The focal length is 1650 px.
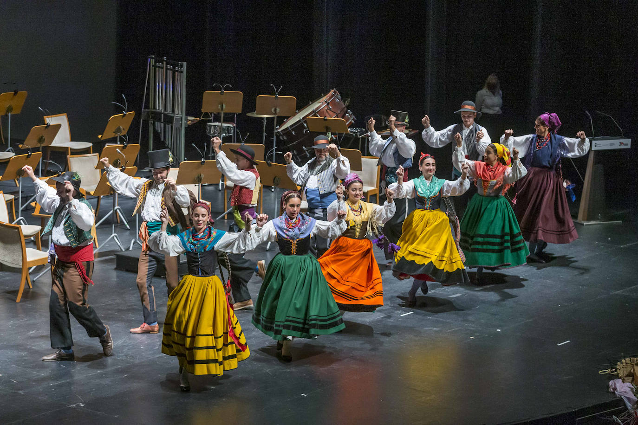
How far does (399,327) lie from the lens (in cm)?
1250

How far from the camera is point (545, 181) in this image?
15953 millimetres

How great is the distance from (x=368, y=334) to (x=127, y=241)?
561cm

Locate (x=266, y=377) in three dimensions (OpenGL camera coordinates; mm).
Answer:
(-330, -1046, -10453)

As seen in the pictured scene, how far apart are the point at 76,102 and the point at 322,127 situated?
9.93m

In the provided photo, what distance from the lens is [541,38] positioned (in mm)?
20031

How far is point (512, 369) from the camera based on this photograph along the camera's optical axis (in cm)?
1091

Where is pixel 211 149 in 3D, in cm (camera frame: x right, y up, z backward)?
(-160, 94, -2467)

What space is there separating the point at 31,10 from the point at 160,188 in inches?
510

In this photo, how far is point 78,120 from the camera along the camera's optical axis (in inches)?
1037

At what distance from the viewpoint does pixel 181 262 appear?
49.7 ft

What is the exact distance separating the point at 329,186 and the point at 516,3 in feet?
23.9

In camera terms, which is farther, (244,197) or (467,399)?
(244,197)

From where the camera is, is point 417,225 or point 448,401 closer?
point 448,401

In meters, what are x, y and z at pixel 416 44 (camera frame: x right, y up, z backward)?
(1.32, 2.26, -22.30)

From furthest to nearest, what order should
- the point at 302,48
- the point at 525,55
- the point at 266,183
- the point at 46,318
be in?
the point at 302,48 > the point at 525,55 > the point at 266,183 > the point at 46,318

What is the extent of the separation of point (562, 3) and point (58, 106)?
8.99 m

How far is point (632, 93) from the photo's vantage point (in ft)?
67.2

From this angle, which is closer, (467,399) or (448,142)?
(467,399)

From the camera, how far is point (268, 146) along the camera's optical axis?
2564 centimetres

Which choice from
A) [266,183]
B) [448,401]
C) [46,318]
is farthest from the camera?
[266,183]

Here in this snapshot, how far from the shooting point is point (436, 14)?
68.2ft

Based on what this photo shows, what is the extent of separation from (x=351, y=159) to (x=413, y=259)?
13.4ft
